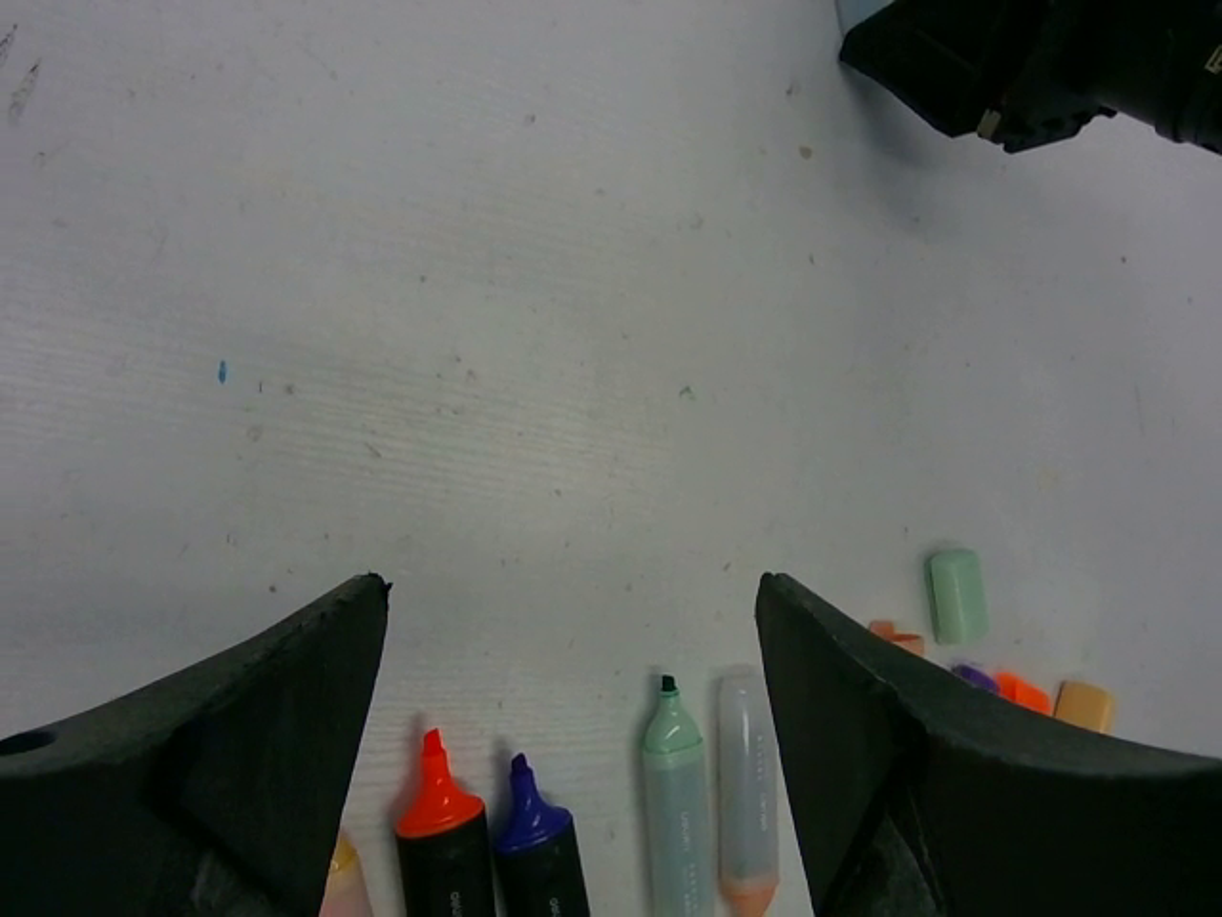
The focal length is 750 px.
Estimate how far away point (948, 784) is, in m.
0.071
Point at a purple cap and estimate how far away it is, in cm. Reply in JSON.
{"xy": [537, 822], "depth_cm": 23.6}
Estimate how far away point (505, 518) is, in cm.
25.0
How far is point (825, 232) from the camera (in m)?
0.324
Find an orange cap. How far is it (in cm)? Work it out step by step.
Location: (443, 807)
Endpoints: (421, 784), (481, 803)
Size in pixels = √((481 - 421)² + (803 - 784)²) = 63 px
Real size ≈ 2.0 cm
Distance = focal length · real size / size in pixels = 750 · 2.0 / 63 = 23.8 cm
